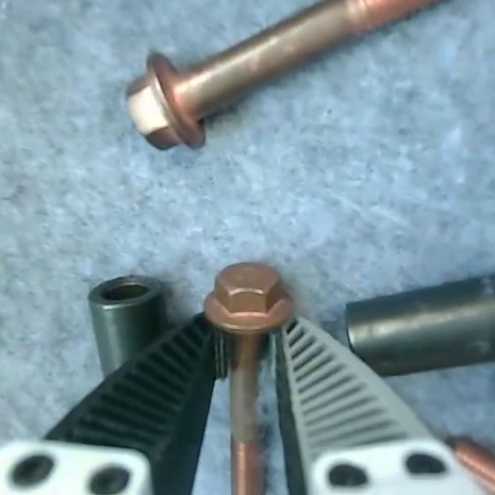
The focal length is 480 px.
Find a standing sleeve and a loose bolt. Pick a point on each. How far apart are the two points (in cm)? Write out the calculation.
Standing sleeve: at (126, 320), depth ≈ 10.9 cm
Loose bolt: at (264, 60), depth ≈ 8.8 cm
Difference in the image plane ≈ 6.0 cm
Depth difference = 10.9 − 8.8 = 2.1 cm
Straight-line distance = √(difference in the image plane² + depth difference²) = √(6.0² + 2.1²) = 6.4 cm
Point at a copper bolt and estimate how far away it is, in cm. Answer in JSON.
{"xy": [248, 300], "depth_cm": 10.4}
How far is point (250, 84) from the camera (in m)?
0.092
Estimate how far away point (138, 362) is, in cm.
9.9
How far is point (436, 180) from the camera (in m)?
0.100
